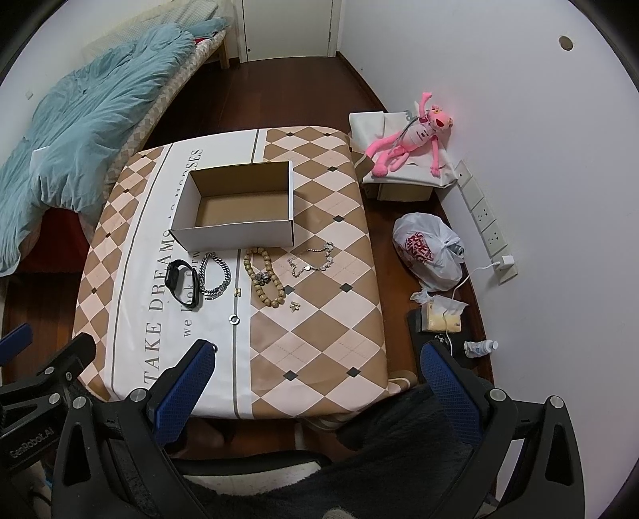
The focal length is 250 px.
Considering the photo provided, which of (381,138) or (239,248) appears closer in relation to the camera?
(239,248)

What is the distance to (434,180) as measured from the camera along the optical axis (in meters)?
0.801

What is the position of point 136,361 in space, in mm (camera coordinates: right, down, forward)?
(-282, 139, 288)

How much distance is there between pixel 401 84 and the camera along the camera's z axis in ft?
3.056

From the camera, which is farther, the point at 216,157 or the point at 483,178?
the point at 483,178

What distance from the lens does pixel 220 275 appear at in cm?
35.4

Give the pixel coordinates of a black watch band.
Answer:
(182, 282)

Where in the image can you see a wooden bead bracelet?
(266, 282)

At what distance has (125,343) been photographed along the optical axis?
29.6 cm

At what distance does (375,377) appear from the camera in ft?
1.008

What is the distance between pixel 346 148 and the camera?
479 millimetres

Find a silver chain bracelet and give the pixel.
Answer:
[216, 276]

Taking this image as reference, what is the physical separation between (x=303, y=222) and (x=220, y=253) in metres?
0.142

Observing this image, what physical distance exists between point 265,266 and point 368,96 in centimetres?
164.8

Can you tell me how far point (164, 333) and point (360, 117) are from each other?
1.061 meters

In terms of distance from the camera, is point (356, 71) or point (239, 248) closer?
point (239, 248)

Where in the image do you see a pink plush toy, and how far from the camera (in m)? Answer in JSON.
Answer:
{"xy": [411, 138], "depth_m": 0.788}

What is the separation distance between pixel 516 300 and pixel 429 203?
0.562 metres

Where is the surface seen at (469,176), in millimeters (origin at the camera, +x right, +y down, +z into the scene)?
(521, -329, 684)

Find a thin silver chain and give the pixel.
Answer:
[314, 260]

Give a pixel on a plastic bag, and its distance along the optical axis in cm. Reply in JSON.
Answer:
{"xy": [427, 254], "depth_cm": 69.5}

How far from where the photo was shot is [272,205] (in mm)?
406

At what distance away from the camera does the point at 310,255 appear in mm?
374
